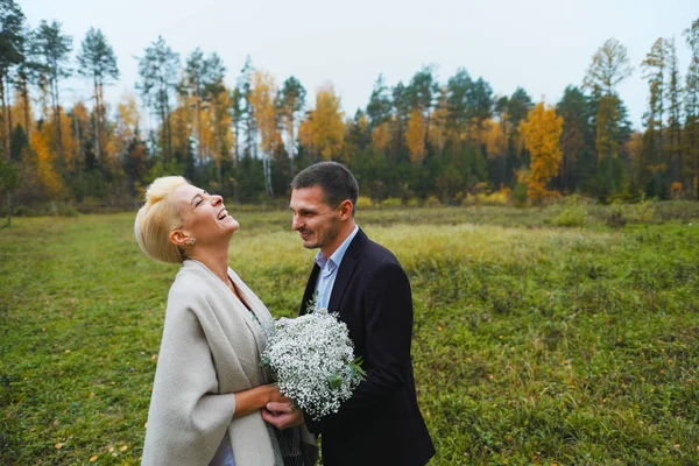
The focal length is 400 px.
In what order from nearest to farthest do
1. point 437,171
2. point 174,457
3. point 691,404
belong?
1. point 174,457
2. point 691,404
3. point 437,171

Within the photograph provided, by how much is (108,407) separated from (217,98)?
43.3m

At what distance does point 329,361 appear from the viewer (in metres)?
1.67

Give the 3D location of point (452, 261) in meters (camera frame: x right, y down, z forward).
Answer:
(2.41, 0.67, 9.37)

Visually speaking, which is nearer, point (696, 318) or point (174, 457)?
point (174, 457)

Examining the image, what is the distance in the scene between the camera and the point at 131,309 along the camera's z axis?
8570mm

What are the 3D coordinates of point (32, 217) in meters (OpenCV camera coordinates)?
(-23.07, -1.14, 29.08)

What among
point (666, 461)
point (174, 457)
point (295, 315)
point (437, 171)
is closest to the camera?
point (174, 457)

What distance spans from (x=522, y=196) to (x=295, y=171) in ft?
69.8

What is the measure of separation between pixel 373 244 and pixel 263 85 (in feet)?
138

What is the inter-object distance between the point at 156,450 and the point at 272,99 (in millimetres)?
42590

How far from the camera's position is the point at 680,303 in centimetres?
655

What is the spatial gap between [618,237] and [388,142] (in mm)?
44458

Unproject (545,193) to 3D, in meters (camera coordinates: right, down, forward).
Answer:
(18.27, -3.63, 37.25)

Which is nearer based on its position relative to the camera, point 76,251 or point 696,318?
point 696,318

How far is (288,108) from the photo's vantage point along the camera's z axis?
42.0 m

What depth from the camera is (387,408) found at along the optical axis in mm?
1927

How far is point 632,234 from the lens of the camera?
12.2 m

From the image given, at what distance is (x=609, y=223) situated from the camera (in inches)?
589

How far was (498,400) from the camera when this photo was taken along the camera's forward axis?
4.48m

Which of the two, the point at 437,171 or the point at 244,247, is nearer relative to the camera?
the point at 244,247

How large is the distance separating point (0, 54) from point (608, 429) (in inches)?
1097

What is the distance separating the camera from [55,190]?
107 feet
